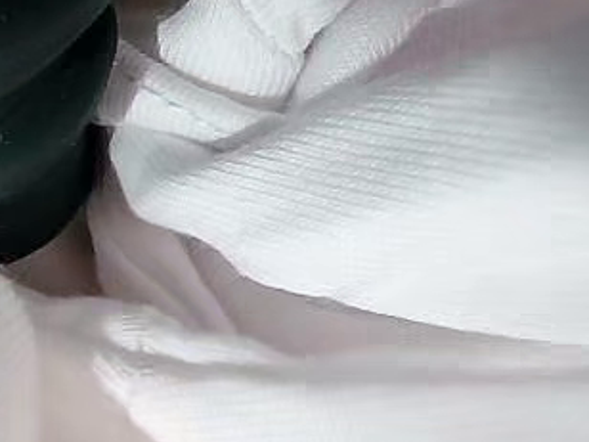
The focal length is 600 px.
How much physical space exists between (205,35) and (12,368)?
44mm

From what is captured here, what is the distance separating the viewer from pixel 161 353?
0.239ft

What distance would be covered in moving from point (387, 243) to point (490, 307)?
1.3 cm

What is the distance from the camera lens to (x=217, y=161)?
6.8 centimetres

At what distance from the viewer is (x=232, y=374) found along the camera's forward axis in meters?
0.069

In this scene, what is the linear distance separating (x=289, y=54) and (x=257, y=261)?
0.023 meters

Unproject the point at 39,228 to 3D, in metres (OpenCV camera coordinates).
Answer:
(-0.035, 0.001, 0.080)

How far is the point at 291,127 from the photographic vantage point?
6.6 centimetres

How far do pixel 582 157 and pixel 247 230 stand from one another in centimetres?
3.0

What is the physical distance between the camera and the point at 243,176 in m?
0.065

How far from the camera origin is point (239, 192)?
6.5cm

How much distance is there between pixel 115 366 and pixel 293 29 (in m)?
0.044

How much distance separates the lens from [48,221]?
0.266ft

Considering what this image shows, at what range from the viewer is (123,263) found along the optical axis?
0.268 feet

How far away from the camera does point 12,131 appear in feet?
0.189

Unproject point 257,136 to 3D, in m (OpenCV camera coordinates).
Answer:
(-0.004, -0.009, 0.069)

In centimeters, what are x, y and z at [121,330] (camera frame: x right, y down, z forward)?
(-2.2, 1.4, 7.4)
